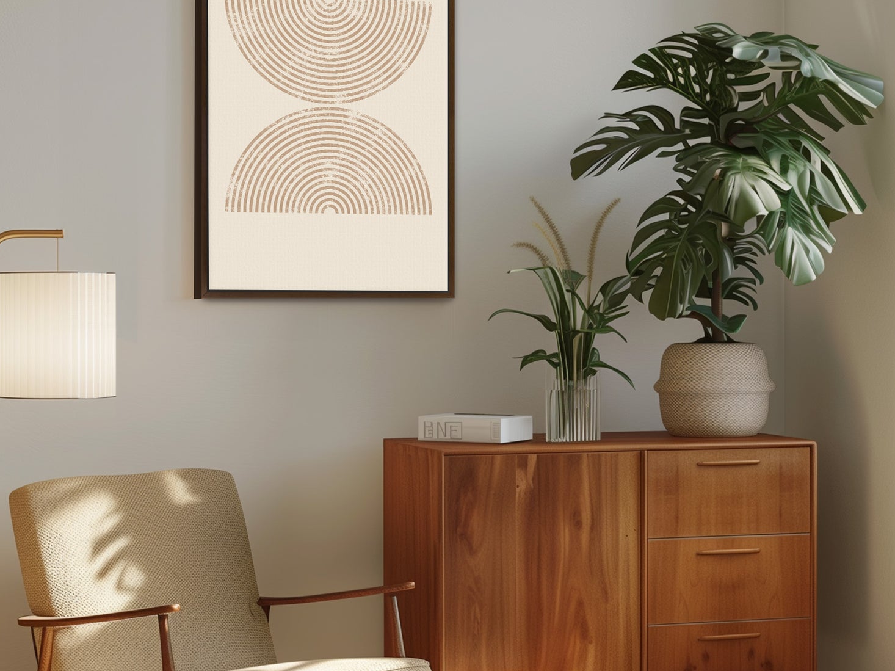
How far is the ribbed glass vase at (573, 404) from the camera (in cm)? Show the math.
Opposite edges: (573, 380), (573, 441)
Real size ~ 17.0 cm
Size in the image = 441 - 380 = 61 px
Focal length ~ 1300 px
Distance = focal length * real size / size in the image = 1300 * 17.0 / 61 = 362.3 cm
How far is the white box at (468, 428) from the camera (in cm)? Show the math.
Opposite edges: (418, 426), (532, 430)
Real size ~ 31.0 cm
Size in the image = sqrt((532 - 418)**2 + (430 - 426)**2) = 114 px
Distance = focal length * real size / size in the image = 1300 * 31.0 / 114 = 353.5 cm
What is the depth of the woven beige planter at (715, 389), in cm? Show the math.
Opposite edges: (654, 386), (775, 386)
Real size ~ 34.2 cm
Size in the image = 775 - 654 = 121 px
Distance = focal length * real size / size in the image = 1300 * 34.2 / 121 = 367.4 cm
